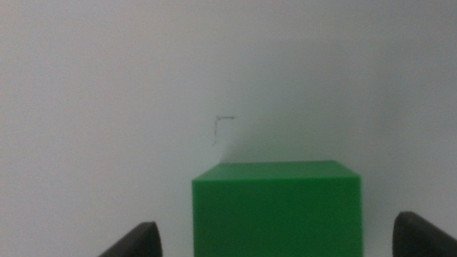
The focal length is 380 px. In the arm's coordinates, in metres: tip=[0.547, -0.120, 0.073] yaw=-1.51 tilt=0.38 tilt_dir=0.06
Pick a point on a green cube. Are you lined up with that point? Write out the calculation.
Green cube: pixel (278, 250)
Where the gripper would land: (284, 242)
Gap right in the image ≈ -0.002 m
Gap up in the image ≈ 0.002 m
Image right, in the arm's axes = (cos(yaw), sin(yaw)) = (cos(-1.51), sin(-1.51)) = (0.061, -0.998)
Image up, in the arm's axes = (-sin(yaw), cos(yaw)) = (0.998, 0.061)
Move = gap right × image right + gap up × image up = -0.002 × (0.061, -0.998) + 0.002 × (0.998, 0.061) = (0.002, 0.002) m
Target = tip + move = (0.547, -0.120) + (0.002, 0.002) = (0.549, -0.118) m
Distance to move = √(0.002² + 0.002²) = 0.003 m
Lined up (within 0.02 m)? 0.003 < 0.02, so yes
